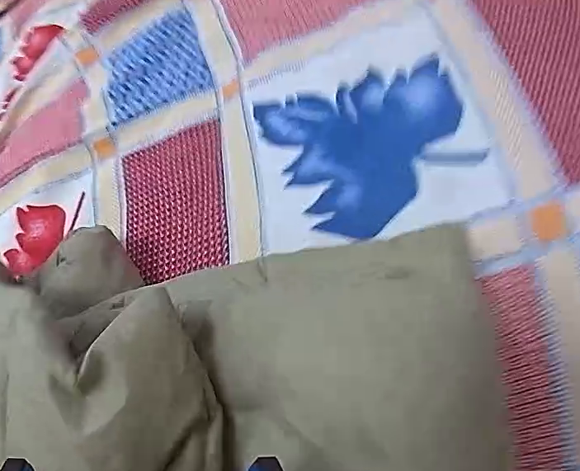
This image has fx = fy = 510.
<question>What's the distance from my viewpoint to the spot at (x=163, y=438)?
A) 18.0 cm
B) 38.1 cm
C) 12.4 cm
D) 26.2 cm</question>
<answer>A</answer>
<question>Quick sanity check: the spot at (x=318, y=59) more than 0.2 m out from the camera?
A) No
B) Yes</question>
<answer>B</answer>
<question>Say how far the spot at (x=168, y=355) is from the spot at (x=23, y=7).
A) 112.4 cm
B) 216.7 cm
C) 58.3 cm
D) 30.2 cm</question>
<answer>C</answer>
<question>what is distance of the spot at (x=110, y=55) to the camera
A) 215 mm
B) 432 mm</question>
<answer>B</answer>
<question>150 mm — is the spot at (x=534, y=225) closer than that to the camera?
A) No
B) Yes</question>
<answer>A</answer>
